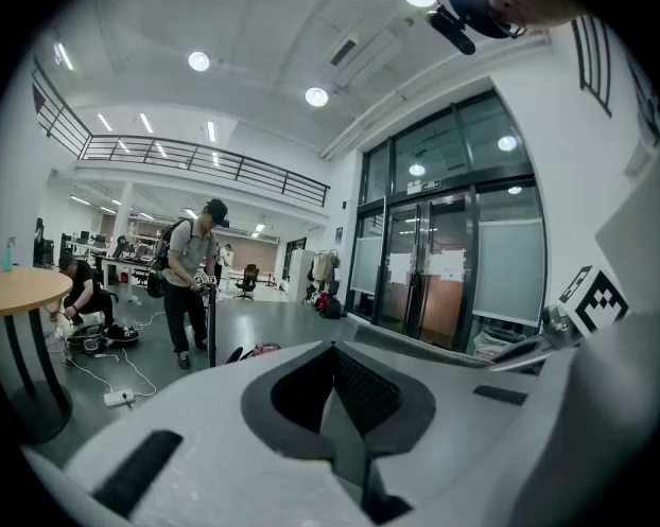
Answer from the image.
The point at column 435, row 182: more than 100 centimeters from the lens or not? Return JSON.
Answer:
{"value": true}
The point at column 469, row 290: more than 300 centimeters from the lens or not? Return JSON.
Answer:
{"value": false}
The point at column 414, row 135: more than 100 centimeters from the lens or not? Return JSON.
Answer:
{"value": true}
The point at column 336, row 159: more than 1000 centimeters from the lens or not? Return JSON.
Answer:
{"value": false}
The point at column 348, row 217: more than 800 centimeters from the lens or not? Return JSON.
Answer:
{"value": false}
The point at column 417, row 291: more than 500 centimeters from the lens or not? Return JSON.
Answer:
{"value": false}
